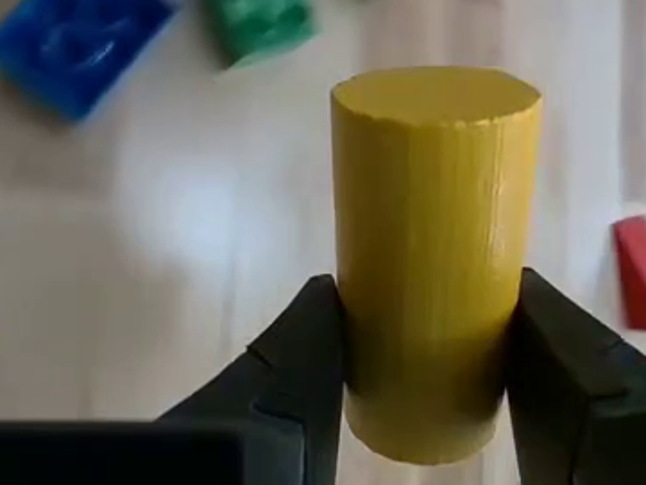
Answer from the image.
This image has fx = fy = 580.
| the yellow cylinder at (435, 127) ↔ the blue block at (74, 33) distance (centimetres) | 13.7 |
| the yellow cylinder at (435, 127) compared to the blue block, nearer | yellow cylinder |
| the yellow cylinder at (435, 127) major axis length (centimetres) | 6.4 |
| the yellow cylinder at (435, 127) width estimate (centimetres) | 2.6 |
